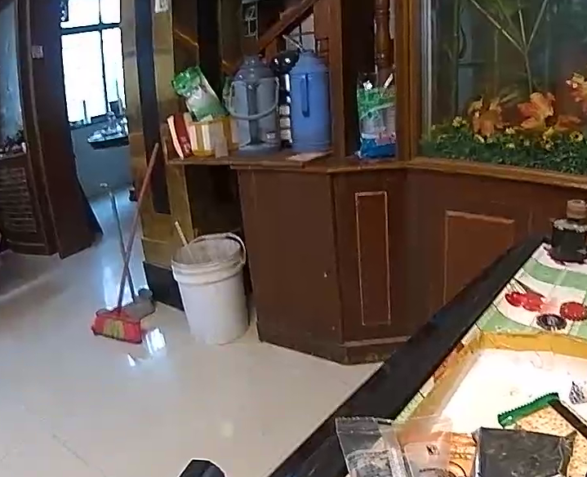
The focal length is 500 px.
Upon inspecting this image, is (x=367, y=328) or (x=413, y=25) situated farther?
(x=367, y=328)

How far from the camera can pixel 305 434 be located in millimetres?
1469

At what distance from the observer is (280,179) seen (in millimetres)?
1722

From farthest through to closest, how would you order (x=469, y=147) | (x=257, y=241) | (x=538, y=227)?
(x=257, y=241)
(x=469, y=147)
(x=538, y=227)

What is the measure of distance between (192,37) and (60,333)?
1.526 meters

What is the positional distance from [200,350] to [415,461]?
1849mm

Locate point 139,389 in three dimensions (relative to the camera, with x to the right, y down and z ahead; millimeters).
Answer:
(-610, 545, 1815)

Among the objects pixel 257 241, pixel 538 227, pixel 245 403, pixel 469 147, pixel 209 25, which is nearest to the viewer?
pixel 538 227

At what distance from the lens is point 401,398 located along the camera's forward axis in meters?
0.424

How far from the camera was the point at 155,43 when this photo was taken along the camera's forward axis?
6.703 feet

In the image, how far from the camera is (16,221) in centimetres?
367.5

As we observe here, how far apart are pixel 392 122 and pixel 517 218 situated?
0.505 metres

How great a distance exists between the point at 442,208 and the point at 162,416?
117.1cm

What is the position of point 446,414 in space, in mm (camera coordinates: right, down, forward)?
(128, 150, 397)

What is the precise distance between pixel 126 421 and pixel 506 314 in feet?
4.870

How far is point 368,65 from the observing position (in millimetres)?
1686

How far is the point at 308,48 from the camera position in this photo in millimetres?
1810

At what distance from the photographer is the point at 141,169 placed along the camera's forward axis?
2328mm

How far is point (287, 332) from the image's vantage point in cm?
193.0

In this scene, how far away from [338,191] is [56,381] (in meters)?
1.404

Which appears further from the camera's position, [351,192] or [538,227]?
[351,192]

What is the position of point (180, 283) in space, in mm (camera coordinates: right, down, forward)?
(-469, 170, 2049)

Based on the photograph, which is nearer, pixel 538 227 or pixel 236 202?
pixel 538 227
